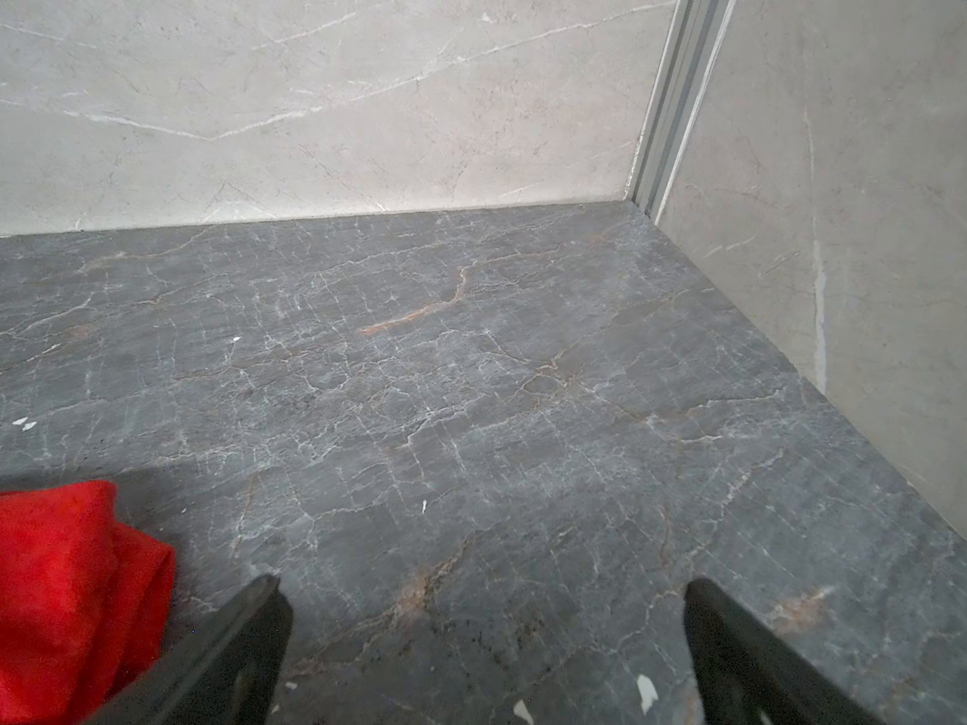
How far sideways must you move the gripper to be aligned with the red cloth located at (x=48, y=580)? In m, please. Number only. Positive means right. Answer: -0.138
Compute the distance along the gripper's forward axis from the finger tips to the red cloth. In m, please. Number only. Answer: 0.026
